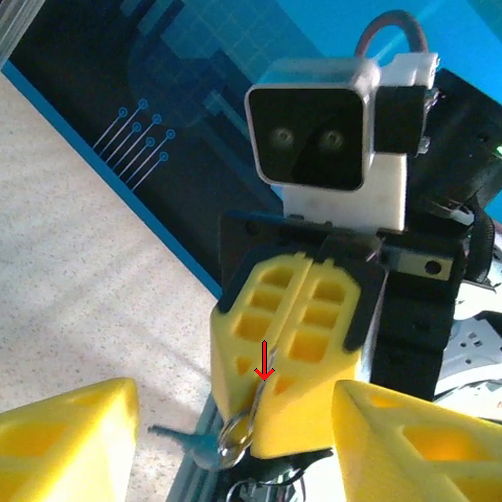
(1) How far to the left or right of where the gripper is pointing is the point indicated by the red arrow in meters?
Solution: 0.009 meters right, approximately.
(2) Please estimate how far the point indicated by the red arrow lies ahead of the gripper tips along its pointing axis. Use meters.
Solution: 0.020 meters or so.
